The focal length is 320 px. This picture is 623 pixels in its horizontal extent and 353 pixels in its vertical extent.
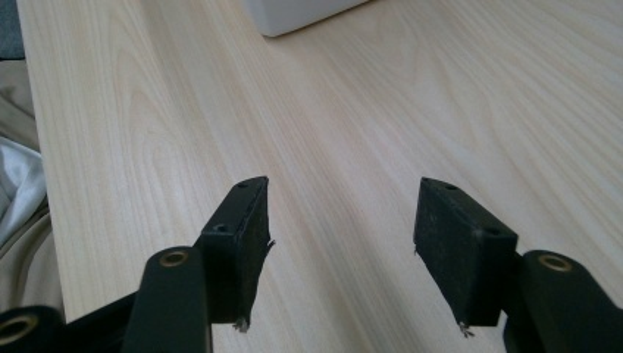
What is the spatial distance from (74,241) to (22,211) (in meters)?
0.155

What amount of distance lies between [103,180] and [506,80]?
0.255 meters

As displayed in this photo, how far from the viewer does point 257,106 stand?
205 millimetres

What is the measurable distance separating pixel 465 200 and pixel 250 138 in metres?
0.141

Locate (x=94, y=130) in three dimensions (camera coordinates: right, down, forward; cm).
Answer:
(-14.3, -3.0, 21.0)

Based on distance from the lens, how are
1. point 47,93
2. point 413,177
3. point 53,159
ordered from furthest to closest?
1. point 47,93
2. point 53,159
3. point 413,177

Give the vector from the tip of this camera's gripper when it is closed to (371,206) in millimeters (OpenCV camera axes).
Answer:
(24, 10, 61)

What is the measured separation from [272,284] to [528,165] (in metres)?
0.152

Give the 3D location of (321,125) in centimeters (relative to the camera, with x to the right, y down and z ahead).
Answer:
(0.6, -3.1, 19.5)

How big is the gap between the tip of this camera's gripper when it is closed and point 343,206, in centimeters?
6.4

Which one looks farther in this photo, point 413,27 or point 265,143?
point 413,27

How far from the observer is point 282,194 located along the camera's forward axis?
18.1 cm

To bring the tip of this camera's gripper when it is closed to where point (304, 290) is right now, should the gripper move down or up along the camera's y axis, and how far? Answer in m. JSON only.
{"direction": "down", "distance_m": 0.051}

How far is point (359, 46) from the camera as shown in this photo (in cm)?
21.5

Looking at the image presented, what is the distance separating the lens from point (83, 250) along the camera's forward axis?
179 mm

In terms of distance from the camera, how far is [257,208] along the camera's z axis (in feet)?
0.289

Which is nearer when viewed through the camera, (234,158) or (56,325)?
(56,325)

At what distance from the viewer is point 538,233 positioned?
16.1cm

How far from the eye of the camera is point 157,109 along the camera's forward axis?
211mm

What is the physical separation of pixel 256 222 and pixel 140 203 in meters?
0.132

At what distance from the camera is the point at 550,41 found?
0.663 feet

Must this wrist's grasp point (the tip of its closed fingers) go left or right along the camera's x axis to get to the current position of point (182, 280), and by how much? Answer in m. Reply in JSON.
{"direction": "left", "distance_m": 0.033}

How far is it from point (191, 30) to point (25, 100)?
0.227m

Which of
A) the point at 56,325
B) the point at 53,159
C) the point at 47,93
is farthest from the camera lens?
the point at 47,93

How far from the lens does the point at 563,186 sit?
6.62 inches

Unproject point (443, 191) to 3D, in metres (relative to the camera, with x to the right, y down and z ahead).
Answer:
(0.036, 0.004, 0.087)

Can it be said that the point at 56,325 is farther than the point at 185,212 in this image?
No
